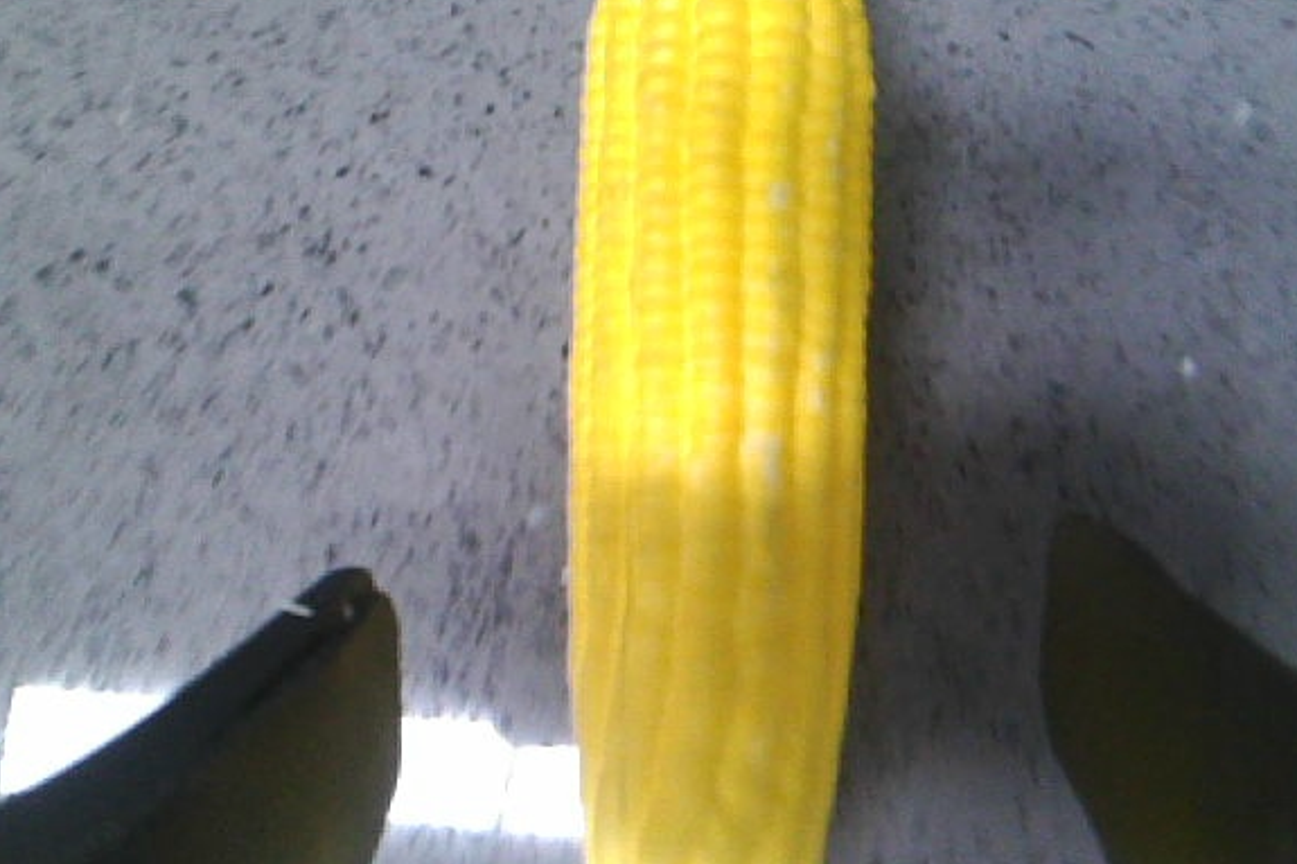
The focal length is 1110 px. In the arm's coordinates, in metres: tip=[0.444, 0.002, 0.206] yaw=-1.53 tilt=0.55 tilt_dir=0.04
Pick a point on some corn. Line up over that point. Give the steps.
Corn: at (722, 251)
Where the gripper would land: (734, 618)
Error right in the image ≈ -0.001 m
Error up in the image ≈ 0.053 m
Image right, in the arm's axes = (cos(yaw), sin(yaw)) = (cos(-1.53), sin(-1.53)) = (0.041, -0.999)
Image up, in the arm's axes = (-sin(yaw), cos(yaw)) = (0.999, 0.041)
Move = error right × image right + error up × image up = -0.001 × (0.041, -0.999) + 0.053 × (0.999, 0.041) = (0.053, 0.003) m
New position = tip + move = (0.444, 0.002) + (0.053, 0.003) = (0.497, 0.005) m
Distance to move = √(0.053² + 0.003²) = 0.053 m
Lined up before the move (within 0.02 m)? 0.053 ≥ 0.02, so no
